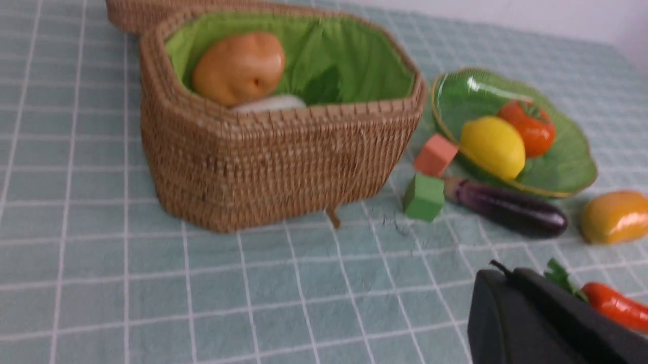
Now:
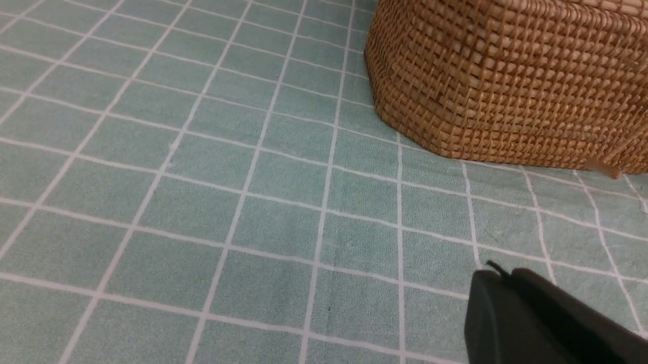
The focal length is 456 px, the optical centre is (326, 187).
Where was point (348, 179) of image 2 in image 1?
[144, 286]
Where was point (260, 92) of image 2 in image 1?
[51, 220]
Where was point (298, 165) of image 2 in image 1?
[98, 286]
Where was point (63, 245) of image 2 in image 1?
out of view
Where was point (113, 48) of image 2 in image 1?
out of view
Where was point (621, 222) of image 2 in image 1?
[356, 246]
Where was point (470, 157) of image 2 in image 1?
[244, 227]
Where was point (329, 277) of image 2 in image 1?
out of view
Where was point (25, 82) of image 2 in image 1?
out of view
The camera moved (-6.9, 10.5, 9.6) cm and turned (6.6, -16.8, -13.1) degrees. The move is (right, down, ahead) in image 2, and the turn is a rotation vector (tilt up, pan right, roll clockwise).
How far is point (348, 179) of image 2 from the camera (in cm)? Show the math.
Same point in image 1: (144, 286)
Lens distortion: small
With the camera's turn undone = (144, 286) rotated by (-6.6, 16.8, 13.1) degrees = (261, 305)
Disparity in y = 305 - 179 = 126 px
Pixels from centre = 305 - 187 = 118 px
Depth = (focal length × move down - pixels from centre × move ahead) / disparity = (456 × 10.5 - 118 × 9.6) / 126 = (4788 - 1132.8) / 126 = 3655.2 / 126 = 29.0 cm
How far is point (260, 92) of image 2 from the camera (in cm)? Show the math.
Same point in image 1: (51, 220)
Lens distortion: small
With the camera's turn undone = (51, 220) rotated by (-6.6, 16.8, 13.1) degrees = (202, 224)
Disparity in y = 224 - 92 = 132 px
Pixels from centre = 224 - 187 = 37 px
Depth = (focal length × move down - pixels from centre × move ahead) / disparity = (456 × 10.5 - 37 × 9.6) / 132 = (4788 - 355.2) / 132 = 4432.8 / 132 = 33.6 cm
